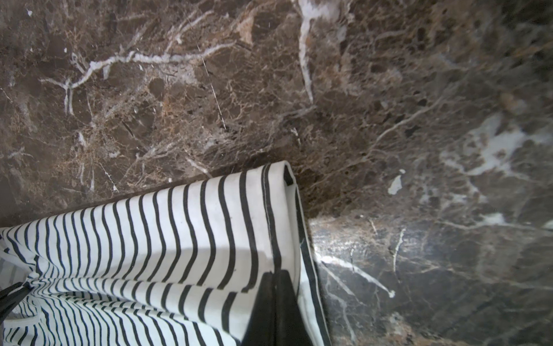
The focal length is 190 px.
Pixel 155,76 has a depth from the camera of 6.1 inches.
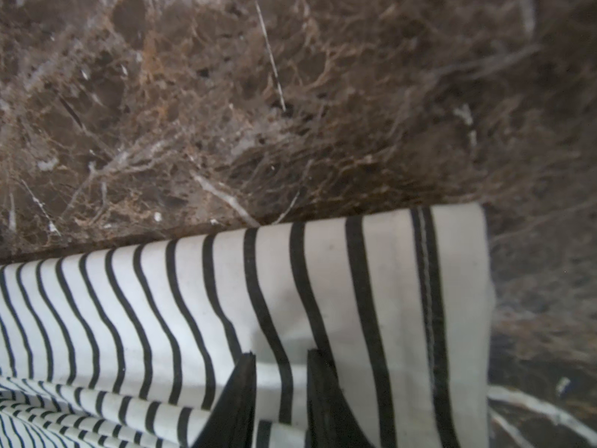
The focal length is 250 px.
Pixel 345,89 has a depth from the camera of 3.1 inches.
